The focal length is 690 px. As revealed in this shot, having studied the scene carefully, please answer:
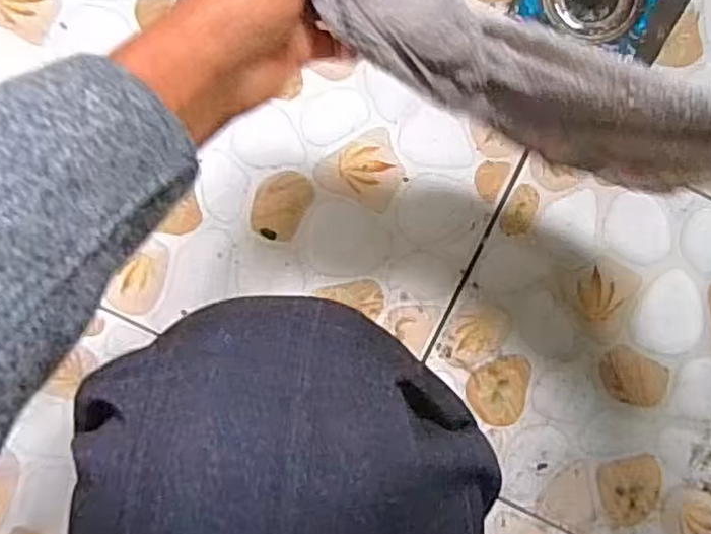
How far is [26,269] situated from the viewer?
0.293 m

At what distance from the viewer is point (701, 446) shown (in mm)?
536

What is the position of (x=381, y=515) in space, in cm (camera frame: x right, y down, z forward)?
(1.0, 7.4, 21.3)

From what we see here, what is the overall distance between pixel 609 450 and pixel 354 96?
36.2cm

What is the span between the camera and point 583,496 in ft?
1.843

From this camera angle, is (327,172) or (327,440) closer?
(327,440)

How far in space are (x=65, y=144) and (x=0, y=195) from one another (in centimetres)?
2.8

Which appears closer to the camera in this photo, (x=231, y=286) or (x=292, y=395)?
(x=292, y=395)

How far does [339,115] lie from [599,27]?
229mm

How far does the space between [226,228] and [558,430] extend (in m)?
0.323

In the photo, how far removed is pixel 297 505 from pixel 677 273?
1.425 feet

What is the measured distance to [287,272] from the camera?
1.990 ft

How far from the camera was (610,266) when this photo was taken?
0.543m

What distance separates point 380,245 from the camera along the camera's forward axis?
0.588 meters

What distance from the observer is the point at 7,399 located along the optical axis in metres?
0.302

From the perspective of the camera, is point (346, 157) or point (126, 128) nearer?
point (126, 128)

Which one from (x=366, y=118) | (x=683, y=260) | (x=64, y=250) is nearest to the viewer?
(x=64, y=250)

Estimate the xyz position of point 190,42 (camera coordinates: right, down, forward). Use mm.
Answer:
(-65, -94, 313)

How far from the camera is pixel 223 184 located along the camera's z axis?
0.612 meters

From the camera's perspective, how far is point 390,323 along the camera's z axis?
58.7cm

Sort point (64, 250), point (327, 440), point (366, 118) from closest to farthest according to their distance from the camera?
point (327, 440)
point (64, 250)
point (366, 118)

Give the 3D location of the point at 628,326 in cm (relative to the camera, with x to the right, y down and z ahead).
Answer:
(22.7, 5.0, 54.4)

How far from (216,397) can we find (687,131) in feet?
0.790
